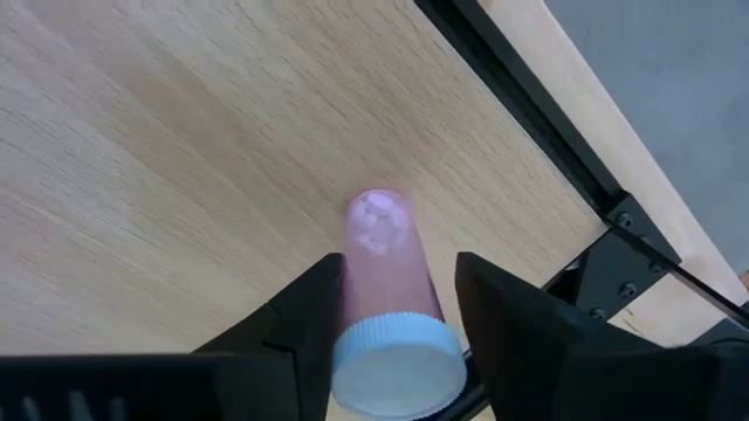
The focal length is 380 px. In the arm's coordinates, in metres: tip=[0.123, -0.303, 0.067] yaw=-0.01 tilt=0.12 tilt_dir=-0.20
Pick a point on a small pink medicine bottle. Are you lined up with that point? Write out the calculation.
Small pink medicine bottle: at (386, 263)
Spot straight below the gripper: (409, 274)
Error right in the picture ≈ -0.008 m
Error up in the picture ≈ 0.008 m
Picture right, in the arm's axes = (cos(yaw), sin(yaw)) = (cos(-0.01), sin(-0.01)) = (1.000, -0.010)
Picture up, in the arm's axes = (-sin(yaw), cos(yaw)) = (0.010, 1.000)
Move = error right × picture right + error up × picture up = -0.008 × (1.000, -0.010) + 0.008 × (0.010, 1.000) = (-0.008, 0.008) m
Goal = tip + move = (0.123, -0.303) + (-0.008, 0.008) = (0.115, -0.295) m
Length of the move = √((-0.008)² + 0.008²) = 0.011 m
Lined up (within 0.02 m)? 0.011 < 0.02, so yes
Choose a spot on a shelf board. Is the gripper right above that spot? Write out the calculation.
Shelf board: at (176, 152)
Spot straight below the gripper: (409, 274)
Error right in the picture ≈ -0.066 m
Error up in the picture ≈ 0.031 m
Picture right, in the arm's axes = (cos(yaw), sin(yaw)) = (cos(-0.01), sin(-0.01)) = (1.000, -0.010)
Picture up, in the arm's axes = (-sin(yaw), cos(yaw)) = (0.010, 1.000)
Move = error right × picture right + error up × picture up = -0.066 × (1.000, -0.010) + 0.031 × (0.010, 1.000) = (-0.066, 0.032) m
Goal = tip + move = (0.123, -0.303) + (-0.066, 0.032) = (0.057, -0.271) m
Length of the move = √((-0.066)² + 0.032²) = 0.073 m
Lined up (within 0.02 m)? 0.073 ≥ 0.02, so no
